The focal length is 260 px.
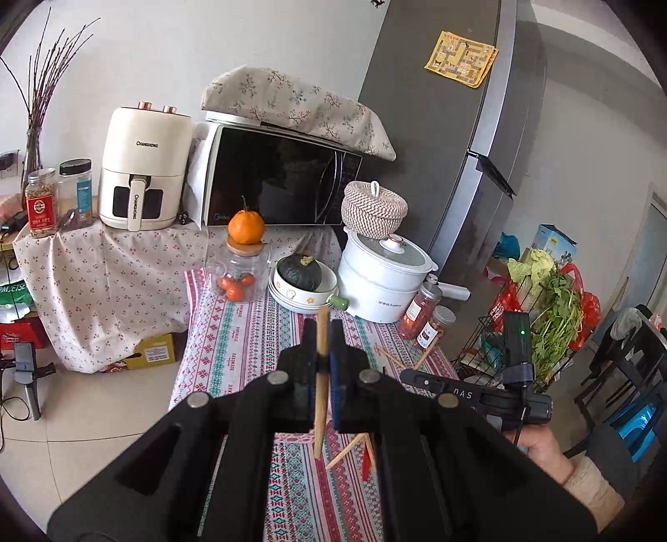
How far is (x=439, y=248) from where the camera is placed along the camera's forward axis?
0.757 meters

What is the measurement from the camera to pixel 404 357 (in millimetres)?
539

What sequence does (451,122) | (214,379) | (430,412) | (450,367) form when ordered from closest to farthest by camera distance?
(430,412) < (214,379) < (450,367) < (451,122)

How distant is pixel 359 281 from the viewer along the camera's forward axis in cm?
58.3

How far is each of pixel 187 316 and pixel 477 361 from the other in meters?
0.870

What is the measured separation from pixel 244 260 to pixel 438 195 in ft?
1.999

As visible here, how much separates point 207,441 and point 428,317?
592mm

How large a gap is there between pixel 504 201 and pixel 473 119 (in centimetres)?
55.2

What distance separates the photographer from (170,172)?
1.628ft

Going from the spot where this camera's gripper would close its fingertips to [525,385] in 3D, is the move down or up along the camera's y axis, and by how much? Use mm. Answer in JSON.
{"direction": "down", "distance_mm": 74}

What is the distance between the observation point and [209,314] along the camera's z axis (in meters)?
0.484

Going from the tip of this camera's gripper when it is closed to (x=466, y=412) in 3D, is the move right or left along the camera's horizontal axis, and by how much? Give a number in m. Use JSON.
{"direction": "right", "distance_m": 0.042}

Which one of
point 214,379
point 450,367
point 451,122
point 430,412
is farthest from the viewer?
point 451,122

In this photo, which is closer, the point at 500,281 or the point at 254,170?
the point at 254,170

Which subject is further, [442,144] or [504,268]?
[504,268]

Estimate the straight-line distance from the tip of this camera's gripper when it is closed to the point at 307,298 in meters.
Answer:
0.416

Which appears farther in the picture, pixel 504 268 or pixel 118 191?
pixel 504 268

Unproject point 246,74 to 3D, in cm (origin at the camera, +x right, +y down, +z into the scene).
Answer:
(-15.2, -37.7, 39.7)

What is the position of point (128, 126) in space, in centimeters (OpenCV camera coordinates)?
(-41.3, -29.1, 37.2)

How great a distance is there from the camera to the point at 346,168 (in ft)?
2.352

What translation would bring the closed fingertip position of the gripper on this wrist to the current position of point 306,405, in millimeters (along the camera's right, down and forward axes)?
(-5, 9, -61)

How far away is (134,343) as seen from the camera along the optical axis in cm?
49.2

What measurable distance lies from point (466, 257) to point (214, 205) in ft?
2.973

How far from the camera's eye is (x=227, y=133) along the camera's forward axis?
46.9 cm

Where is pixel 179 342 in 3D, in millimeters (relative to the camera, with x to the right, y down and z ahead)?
(-427, 240, 657)

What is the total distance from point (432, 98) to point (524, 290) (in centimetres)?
66.5

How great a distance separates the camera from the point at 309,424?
66 mm
